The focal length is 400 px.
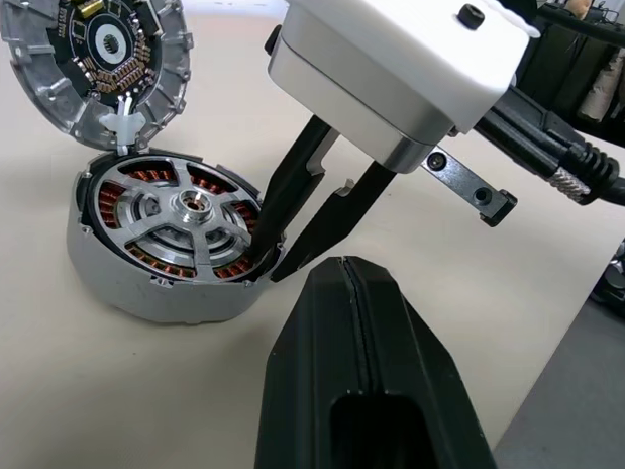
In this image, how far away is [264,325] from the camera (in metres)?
0.16

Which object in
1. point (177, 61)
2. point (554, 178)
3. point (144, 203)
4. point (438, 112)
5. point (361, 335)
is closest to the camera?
point (361, 335)

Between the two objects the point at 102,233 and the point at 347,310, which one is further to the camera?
the point at 102,233

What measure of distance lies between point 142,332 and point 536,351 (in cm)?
16.8

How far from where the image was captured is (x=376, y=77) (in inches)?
3.34

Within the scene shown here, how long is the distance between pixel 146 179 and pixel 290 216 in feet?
0.25

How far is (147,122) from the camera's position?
8.07 inches

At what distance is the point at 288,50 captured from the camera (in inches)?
3.61

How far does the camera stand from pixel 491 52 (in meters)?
0.08

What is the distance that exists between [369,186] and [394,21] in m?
0.07

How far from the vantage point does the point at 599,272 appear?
0.24m

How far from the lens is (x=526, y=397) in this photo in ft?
0.53

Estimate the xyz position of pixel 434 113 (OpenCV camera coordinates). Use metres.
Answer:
(0.026, -0.026, 0.086)

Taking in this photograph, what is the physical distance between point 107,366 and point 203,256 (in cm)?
5.2

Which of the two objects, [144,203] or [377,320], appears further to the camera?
[144,203]

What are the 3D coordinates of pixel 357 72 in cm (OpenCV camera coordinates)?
(1.0, -3.5, 8.6)

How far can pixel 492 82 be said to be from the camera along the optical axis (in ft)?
0.25

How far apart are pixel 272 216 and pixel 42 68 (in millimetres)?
118

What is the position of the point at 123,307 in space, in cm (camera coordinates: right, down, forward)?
(-7.1, 2.7, 14.8)

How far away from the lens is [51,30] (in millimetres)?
168

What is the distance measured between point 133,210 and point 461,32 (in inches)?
5.41

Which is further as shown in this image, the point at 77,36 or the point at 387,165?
the point at 77,36

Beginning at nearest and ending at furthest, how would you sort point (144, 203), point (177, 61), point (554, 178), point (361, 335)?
point (361, 335) < point (554, 178) < point (144, 203) < point (177, 61)
